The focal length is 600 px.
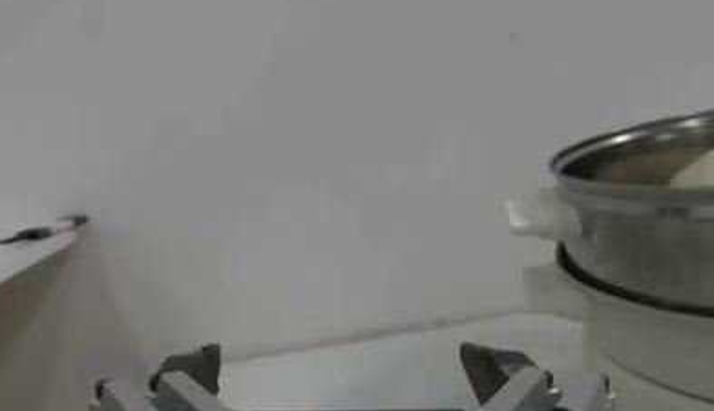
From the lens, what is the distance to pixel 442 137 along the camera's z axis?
70.6cm

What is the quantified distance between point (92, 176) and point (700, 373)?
25.54 inches

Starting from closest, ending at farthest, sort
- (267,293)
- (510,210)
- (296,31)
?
(510,210) < (296,31) < (267,293)

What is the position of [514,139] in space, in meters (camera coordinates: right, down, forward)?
(0.178, -0.075, 0.707)

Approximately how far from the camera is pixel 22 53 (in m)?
0.690

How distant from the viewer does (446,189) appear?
2.353ft

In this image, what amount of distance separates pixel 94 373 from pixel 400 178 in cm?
47.4

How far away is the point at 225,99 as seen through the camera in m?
0.699

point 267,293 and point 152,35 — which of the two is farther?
point 267,293

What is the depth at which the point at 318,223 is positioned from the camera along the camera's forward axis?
72.5cm

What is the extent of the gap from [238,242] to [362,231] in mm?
153

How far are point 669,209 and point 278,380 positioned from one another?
18.33 inches

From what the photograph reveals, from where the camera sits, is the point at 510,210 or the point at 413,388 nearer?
the point at 510,210

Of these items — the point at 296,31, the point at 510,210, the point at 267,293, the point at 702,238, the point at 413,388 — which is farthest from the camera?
the point at 267,293

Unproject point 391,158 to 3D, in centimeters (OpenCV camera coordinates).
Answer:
(3.9, -5.5, 71.0)

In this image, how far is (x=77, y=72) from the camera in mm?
694

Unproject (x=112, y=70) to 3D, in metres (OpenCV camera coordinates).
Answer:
(-0.292, -0.161, 0.693)

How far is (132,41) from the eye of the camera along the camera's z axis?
0.687 metres

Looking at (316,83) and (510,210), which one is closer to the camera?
(510,210)

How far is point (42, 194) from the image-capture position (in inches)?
28.34

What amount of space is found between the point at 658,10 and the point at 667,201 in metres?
0.431

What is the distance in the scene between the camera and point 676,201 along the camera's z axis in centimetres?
33.4

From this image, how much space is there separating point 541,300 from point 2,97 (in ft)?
2.138
